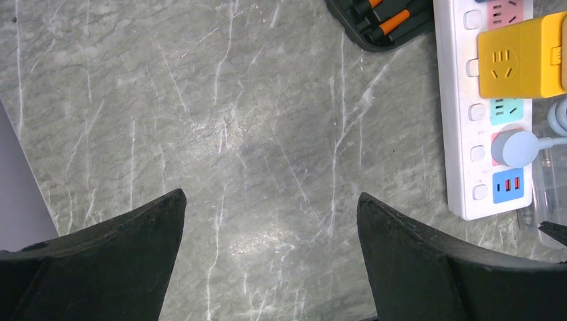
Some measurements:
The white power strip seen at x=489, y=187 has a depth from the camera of 29.7 centimetres.
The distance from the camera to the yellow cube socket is 22.9 centimetres.
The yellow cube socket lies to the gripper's right.
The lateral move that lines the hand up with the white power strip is 22.0 centimetres to the right.
